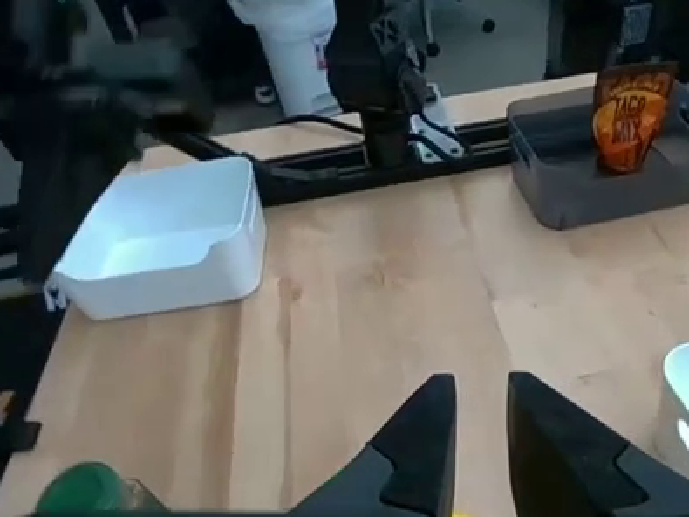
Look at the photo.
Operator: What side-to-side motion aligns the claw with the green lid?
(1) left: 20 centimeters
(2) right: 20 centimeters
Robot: (1)
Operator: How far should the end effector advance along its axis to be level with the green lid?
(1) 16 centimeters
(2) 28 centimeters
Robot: (1)
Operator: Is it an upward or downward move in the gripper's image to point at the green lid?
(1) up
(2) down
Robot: (2)
